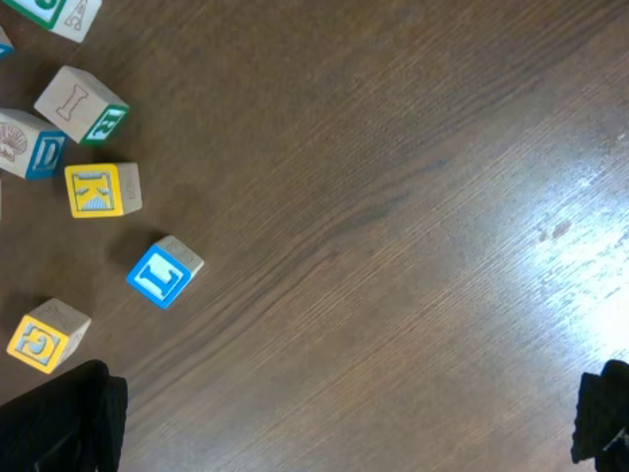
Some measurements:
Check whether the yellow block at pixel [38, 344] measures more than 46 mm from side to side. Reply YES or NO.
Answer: NO
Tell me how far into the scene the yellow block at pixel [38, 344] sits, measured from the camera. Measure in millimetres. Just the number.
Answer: 272
